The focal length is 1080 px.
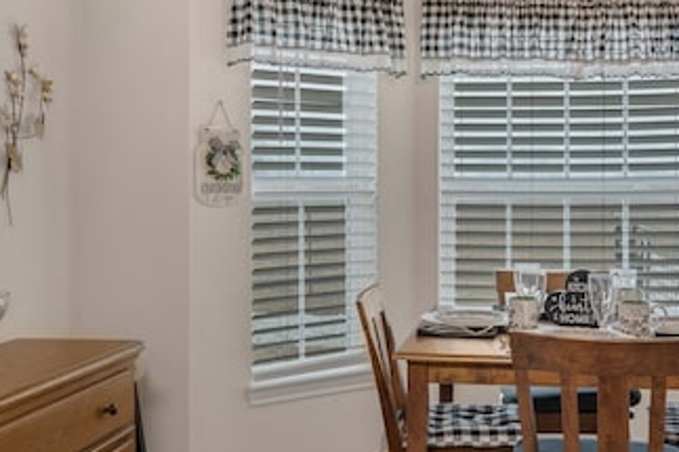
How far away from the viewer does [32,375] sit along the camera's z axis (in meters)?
2.64

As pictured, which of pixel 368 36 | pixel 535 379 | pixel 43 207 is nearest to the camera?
pixel 535 379

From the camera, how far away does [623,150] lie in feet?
15.2

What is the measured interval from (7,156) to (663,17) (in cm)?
266

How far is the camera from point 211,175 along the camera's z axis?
12.9 ft

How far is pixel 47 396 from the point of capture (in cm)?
260

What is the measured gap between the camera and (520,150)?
4667 mm

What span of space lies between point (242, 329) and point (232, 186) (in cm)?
54

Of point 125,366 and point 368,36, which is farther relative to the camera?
point 368,36

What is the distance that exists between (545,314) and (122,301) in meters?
1.55

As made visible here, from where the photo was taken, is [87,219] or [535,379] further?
[87,219]

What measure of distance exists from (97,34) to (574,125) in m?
2.03

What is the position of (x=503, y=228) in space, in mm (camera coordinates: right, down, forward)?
(708, 10, 4668)

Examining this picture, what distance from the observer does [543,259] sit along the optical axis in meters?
4.66

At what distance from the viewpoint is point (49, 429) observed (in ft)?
8.53

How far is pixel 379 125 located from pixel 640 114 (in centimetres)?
112

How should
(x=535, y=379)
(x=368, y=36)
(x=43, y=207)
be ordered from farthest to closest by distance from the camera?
1. (x=368, y=36)
2. (x=43, y=207)
3. (x=535, y=379)

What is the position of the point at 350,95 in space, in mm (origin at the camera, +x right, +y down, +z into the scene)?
(43, -532, 4455)

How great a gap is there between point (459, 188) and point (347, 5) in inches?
37.1

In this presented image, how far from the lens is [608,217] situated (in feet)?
15.2

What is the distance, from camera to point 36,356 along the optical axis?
116 inches

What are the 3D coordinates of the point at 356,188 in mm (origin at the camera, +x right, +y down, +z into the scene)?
(69, -155, 4461)
